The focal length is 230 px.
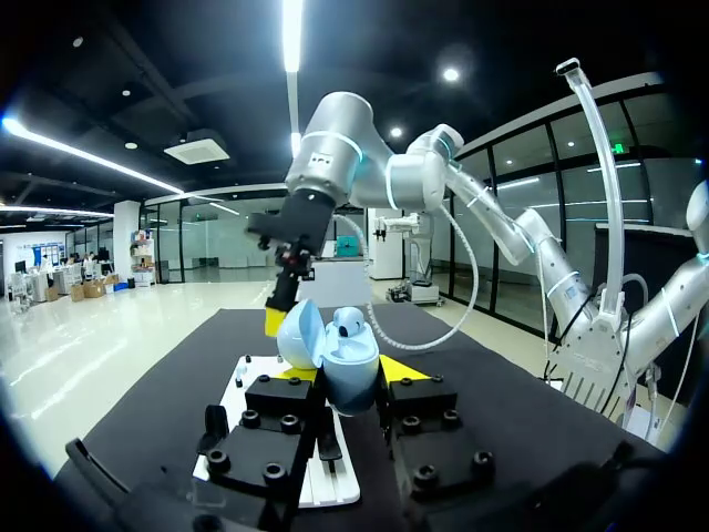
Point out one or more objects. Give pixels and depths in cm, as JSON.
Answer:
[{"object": "case", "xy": [355, 359], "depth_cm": 9.6}]

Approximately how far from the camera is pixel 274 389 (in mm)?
74

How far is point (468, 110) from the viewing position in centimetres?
226.1

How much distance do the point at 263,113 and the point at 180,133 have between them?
56.91 inches

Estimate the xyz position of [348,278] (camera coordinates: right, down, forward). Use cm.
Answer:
(-11.1, 9.9, 263.9)

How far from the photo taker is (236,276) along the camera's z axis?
4.659 m

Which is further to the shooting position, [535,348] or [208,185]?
[208,185]

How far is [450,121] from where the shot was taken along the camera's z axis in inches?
102.56

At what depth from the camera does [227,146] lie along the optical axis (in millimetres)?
3085

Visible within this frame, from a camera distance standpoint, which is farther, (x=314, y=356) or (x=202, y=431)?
(x=202, y=431)

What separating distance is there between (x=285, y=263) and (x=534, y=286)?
9.300ft

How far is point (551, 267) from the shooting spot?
1.563 ft

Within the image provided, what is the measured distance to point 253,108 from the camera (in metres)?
2.250

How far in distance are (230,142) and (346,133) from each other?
12.735ft

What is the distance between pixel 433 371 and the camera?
360mm

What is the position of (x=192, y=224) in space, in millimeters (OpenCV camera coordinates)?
(-4069, -1116, 4596)

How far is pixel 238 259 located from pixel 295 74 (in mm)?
4315

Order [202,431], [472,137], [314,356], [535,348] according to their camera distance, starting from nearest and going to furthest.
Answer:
1. [314,356]
2. [202,431]
3. [535,348]
4. [472,137]
